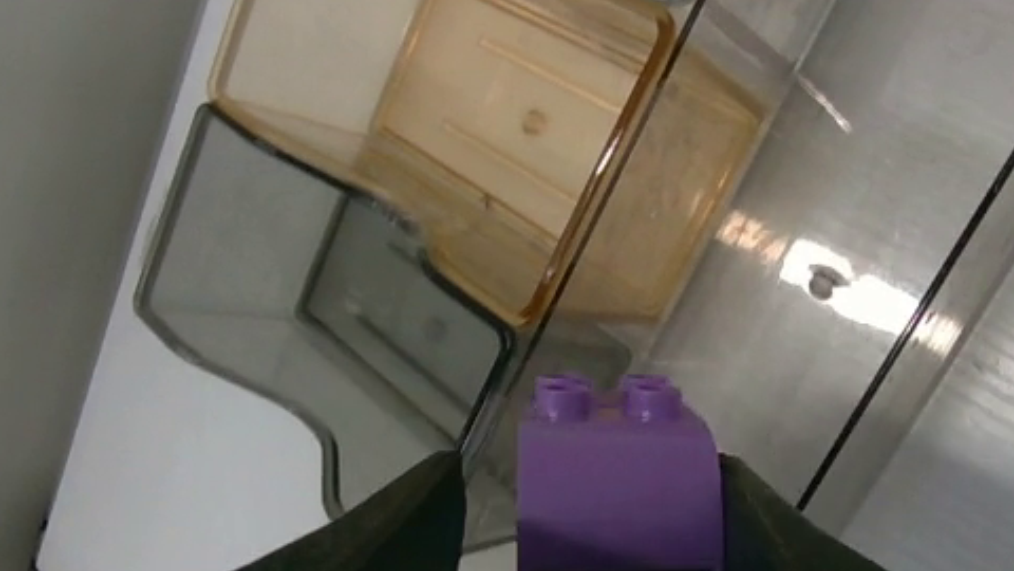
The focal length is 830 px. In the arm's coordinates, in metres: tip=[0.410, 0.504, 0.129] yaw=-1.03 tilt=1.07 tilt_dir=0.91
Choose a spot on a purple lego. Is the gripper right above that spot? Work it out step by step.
Purple lego: pixel (620, 504)
Where the gripper would land: (789, 462)
Gap right in the picture ≈ 0.020 m (as if seen from straight overhead; perspective puts the point's pixel left of the landing spot)
Gap up in the picture ≈ -0.003 m
Picture right, in the arm's axes = (cos(yaw), sin(yaw)) = (cos(-1.03), sin(-1.03)) = (0.515, -0.857)
Picture up, in the arm's axes = (-sin(yaw), cos(yaw)) = (0.857, 0.515)
Move = gap right × picture right + gap up × picture up = 0.020 × (0.515, -0.857) + (-0.003) × (0.857, 0.515) = (0.008, -0.019) m
Goal = tip + move = (0.410, 0.504) + (0.008, -0.019) = (0.418, 0.485) m
Distance to move = √(0.008² + (-0.019)²) = 0.021 m
Lined up (within 0.02 m)? 0.021 ≥ 0.02, so no
